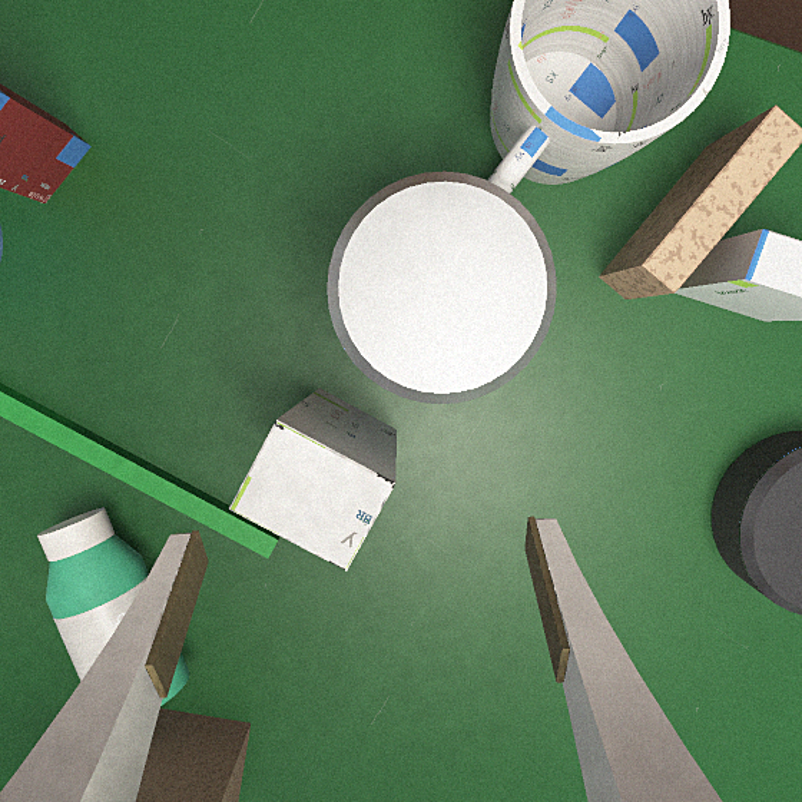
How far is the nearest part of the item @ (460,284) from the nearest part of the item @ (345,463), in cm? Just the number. 2.5
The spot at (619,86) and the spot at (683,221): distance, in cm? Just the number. 8.2
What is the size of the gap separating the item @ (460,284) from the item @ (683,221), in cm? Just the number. 4.8
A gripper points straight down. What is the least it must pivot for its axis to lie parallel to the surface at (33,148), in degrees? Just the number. 0
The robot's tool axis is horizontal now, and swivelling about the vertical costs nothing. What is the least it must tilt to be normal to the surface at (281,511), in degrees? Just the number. 90
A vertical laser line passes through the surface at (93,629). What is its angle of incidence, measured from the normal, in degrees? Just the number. 8
